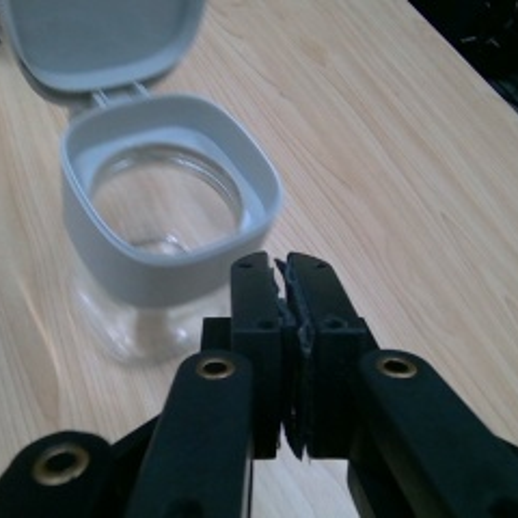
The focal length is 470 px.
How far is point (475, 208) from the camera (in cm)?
37.2
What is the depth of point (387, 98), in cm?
42.2
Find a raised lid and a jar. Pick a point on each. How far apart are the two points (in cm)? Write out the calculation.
Raised lid: at (96, 37), depth ~ 18.1 cm
Jar: at (160, 236), depth ~ 28.4 cm
Gap across the image ~ 7.3 cm
Depth gap = 28.4 - 18.1 = 10.3 cm
Distance = sqrt(gap across the image**2 + depth gap**2) = sqrt(7.3**2 + 10.3**2) = 12.6 cm
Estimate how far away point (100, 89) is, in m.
0.186
